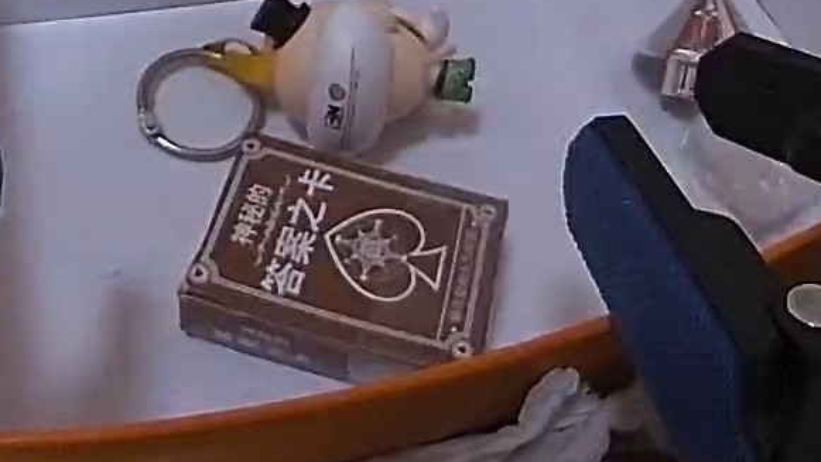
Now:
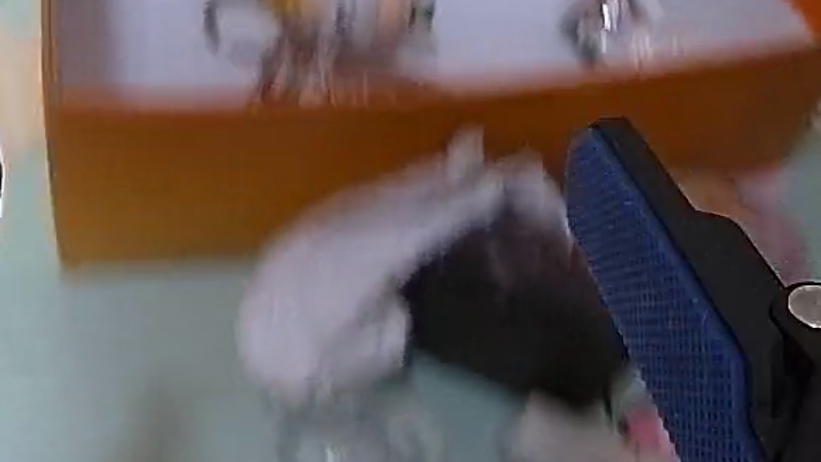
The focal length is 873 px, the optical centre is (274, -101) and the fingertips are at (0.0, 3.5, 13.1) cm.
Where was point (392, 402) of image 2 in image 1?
out of view
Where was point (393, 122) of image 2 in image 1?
[434, 392]
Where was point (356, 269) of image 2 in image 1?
out of view
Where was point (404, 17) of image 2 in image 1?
[429, 82]
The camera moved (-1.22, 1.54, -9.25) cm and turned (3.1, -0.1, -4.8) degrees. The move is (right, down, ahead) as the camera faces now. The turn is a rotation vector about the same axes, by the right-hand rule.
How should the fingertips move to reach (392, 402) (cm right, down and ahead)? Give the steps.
Match in image 1: out of view, so can't triangulate
Estimated depth ≈ 18.3 cm
Right of the camera ≈ 2.8 cm
Down from the camera ≈ 12.1 cm
Offset = (right, down, depth) − fingertips = (2.8, 12.1, 18.3) − (0.0, 3.5, 13.1) = (2.8, 8.6, 5.2) cm
Between the fingers? no
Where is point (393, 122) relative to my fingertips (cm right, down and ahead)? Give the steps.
Match in image 1: (434, 392)
Lens distortion: too large to triangulate
Estimated depth ≈ 18.6 cm
Right of the camera ≈ 2.6 cm
Down from the camera ≈ 4.9 cm
Offset = (right, down, depth) − fingertips = (2.6, 4.9, 18.6) − (0.0, 3.5, 13.1) = (2.6, 1.4, 5.5) cm
Between the fingers? no
